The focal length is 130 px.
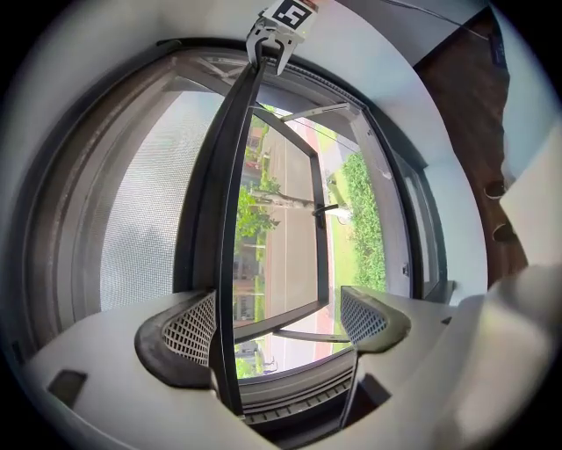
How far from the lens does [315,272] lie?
539 millimetres

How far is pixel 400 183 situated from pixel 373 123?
0.274m

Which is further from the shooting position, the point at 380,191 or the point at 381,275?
the point at 381,275

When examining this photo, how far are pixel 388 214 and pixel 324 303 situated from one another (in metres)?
0.414

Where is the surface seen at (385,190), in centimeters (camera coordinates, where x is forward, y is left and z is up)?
(35.5, -32.6, 11.2)

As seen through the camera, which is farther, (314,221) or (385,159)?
(314,221)

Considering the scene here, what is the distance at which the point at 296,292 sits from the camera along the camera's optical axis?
0.449 m

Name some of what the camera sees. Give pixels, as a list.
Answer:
- insect screen (141, 228)

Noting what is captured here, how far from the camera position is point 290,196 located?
1.680ft

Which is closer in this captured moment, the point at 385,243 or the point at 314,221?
the point at 385,243

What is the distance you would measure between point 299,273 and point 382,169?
467 millimetres

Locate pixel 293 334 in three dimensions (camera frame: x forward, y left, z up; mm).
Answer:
(280, -28, -276)

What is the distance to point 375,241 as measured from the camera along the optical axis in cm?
289.9

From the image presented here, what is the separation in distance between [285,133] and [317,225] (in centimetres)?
46.0

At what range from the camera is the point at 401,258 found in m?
0.280

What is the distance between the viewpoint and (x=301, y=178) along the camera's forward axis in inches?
23.55

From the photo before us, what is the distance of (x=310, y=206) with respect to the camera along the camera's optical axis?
0.602 metres

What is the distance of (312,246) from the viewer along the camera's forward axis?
0.554 meters
